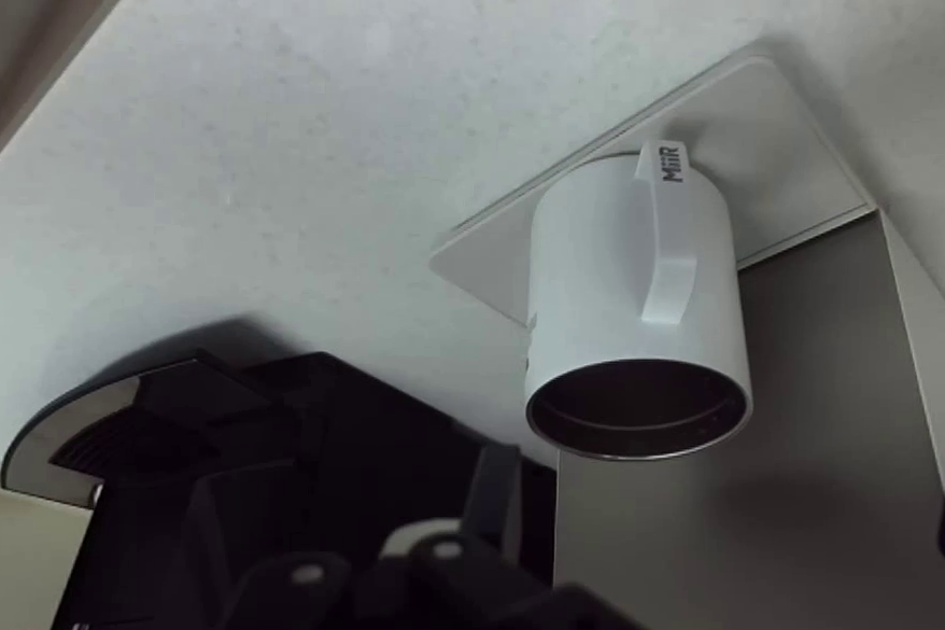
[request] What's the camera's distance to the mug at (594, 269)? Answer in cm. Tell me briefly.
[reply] In camera coordinates, the mug at (594, 269) has a depth of 27.8 cm.
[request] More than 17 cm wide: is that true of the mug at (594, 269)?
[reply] No
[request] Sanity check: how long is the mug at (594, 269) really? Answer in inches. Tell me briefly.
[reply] The true length of the mug at (594, 269), not its pixel size, is 4.8 in.
